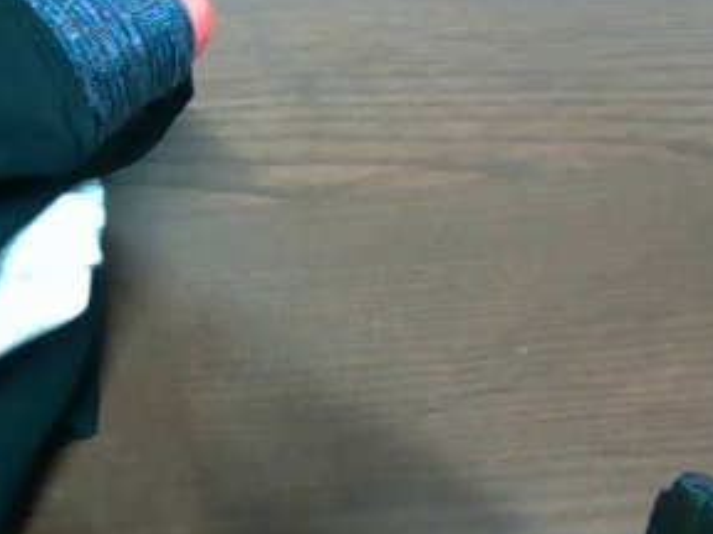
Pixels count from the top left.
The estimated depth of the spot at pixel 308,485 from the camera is 0.24 m.
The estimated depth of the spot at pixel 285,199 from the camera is 0.32 m.
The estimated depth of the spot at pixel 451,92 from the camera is 0.37 m.
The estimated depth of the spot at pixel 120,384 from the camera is 0.26 m.
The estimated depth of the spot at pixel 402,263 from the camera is 0.30 m.
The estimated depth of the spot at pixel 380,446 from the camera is 0.25 m.
